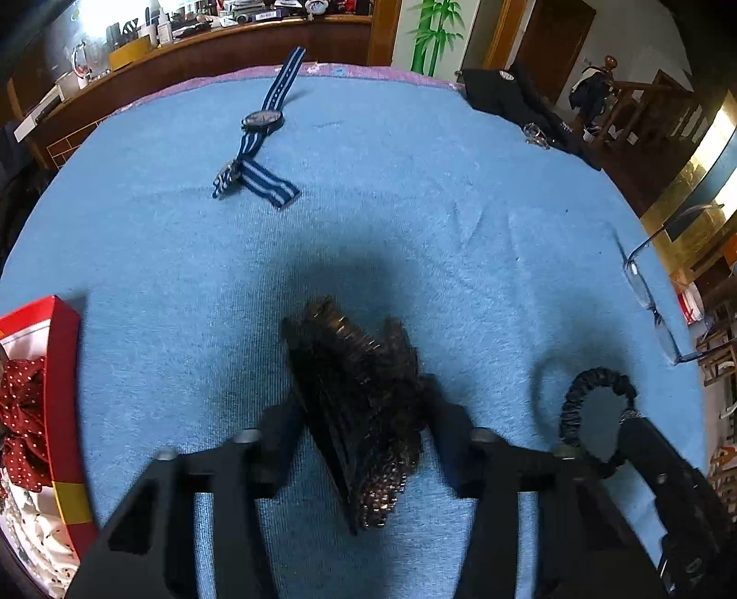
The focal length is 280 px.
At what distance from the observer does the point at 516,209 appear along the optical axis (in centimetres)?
20.6

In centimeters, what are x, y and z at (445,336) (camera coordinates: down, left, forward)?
(1.5, -4.2, 14.7)

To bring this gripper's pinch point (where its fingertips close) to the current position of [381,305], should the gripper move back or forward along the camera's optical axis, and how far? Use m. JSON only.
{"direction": "forward", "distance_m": 0.021}

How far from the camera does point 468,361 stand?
143 mm

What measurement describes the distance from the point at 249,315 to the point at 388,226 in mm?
102

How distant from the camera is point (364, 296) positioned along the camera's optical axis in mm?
153

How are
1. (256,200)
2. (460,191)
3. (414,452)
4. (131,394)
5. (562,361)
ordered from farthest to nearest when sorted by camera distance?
(460,191), (256,200), (562,361), (131,394), (414,452)

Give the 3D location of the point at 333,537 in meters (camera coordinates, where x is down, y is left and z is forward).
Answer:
(0.105, 0.015, 0.097)

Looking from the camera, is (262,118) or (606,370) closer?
(606,370)

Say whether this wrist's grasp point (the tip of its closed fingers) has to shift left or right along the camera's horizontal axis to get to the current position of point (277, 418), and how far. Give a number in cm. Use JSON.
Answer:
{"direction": "left", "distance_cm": 2.7}

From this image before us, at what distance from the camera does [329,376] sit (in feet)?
0.323

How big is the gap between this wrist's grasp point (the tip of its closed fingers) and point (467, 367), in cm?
5.5

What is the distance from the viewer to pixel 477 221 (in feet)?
0.626

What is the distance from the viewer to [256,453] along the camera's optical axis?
0.219ft

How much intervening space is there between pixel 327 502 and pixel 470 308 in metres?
0.128

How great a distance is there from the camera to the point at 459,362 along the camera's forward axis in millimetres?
142

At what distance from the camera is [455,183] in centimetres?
20.9

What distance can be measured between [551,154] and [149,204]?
1.496 ft

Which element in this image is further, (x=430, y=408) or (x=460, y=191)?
(x=460, y=191)

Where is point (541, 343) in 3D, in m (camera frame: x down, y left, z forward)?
(0.022, -0.110, 0.152)

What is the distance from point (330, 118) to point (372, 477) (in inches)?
11.74

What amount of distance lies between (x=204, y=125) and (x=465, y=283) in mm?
309

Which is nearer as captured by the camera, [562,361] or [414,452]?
[414,452]

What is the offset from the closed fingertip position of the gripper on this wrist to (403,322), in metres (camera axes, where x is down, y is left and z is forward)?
(-0.027, -0.020, 0.018)

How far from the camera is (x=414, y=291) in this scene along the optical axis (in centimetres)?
15.8

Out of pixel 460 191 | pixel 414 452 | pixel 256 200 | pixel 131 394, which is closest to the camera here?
pixel 414 452

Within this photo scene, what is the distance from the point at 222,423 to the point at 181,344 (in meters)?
0.049
